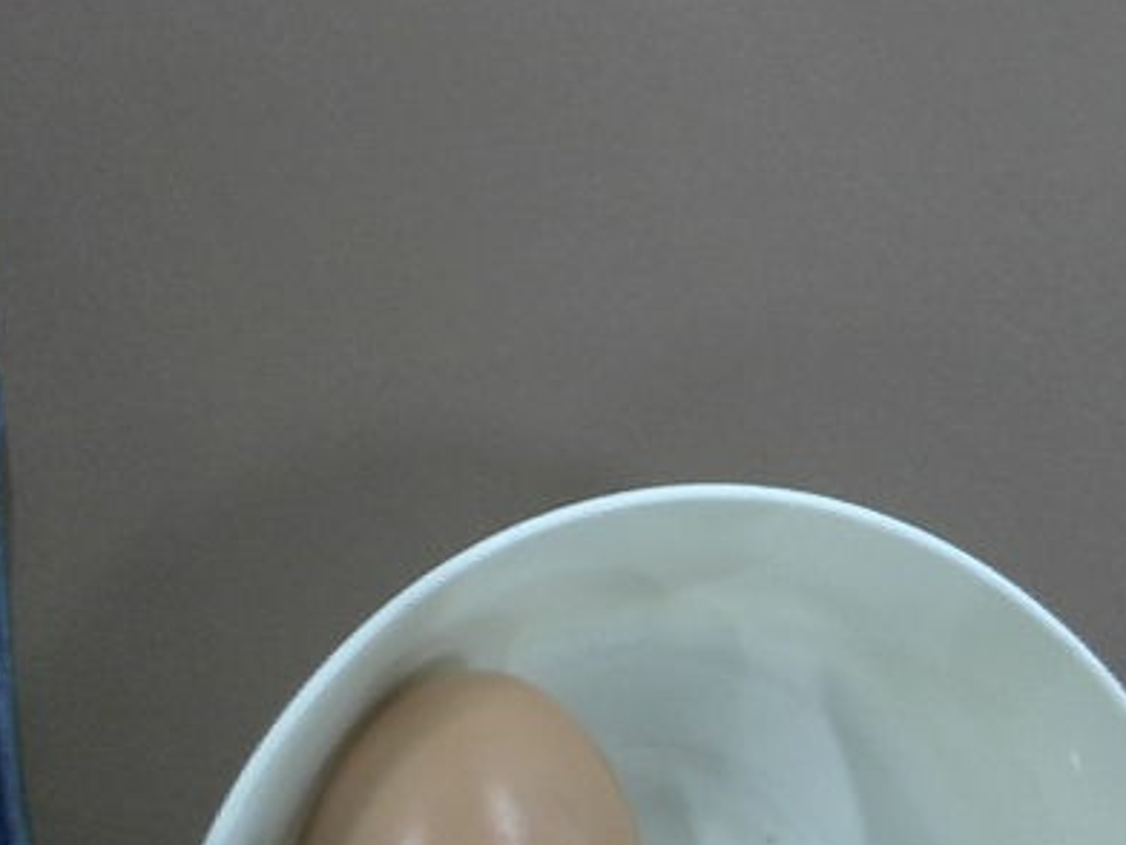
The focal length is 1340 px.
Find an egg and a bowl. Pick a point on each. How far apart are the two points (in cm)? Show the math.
Egg: at (475, 814), depth: about 15.3 cm
Bowl: at (791, 533), depth: about 17.1 cm
Difference in the image plane: about 4.9 cm
Depth difference = 17.1 - 15.3 = 1.8 cm
Straight-line distance = sqrt(difference in the image plane^2 + depth difference^2) = sqrt(4.9^2 + 1.8^2) = 5.2 cm
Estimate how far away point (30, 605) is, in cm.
18.9
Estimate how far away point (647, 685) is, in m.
0.188
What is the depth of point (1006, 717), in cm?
17.5
